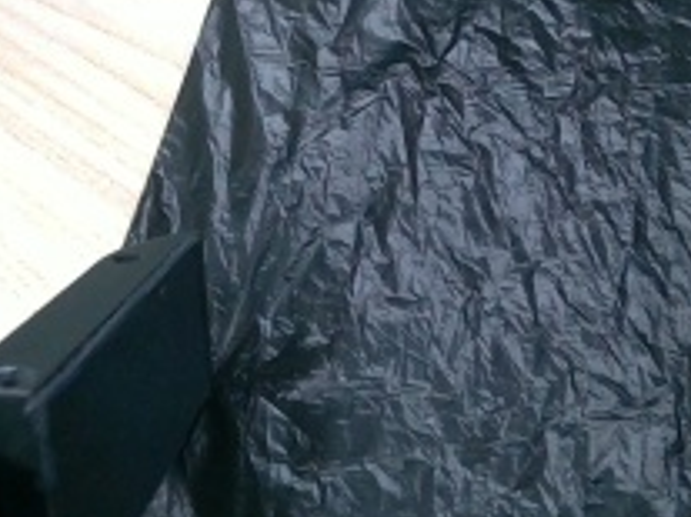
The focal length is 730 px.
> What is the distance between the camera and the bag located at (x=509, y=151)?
around 11.8cm
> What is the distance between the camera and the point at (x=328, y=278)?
around 11.2cm
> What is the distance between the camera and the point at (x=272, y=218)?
around 11.7cm
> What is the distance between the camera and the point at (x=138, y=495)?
around 7.6cm
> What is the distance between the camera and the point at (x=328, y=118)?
around 12.4cm
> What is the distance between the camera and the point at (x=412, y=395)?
around 10.4cm
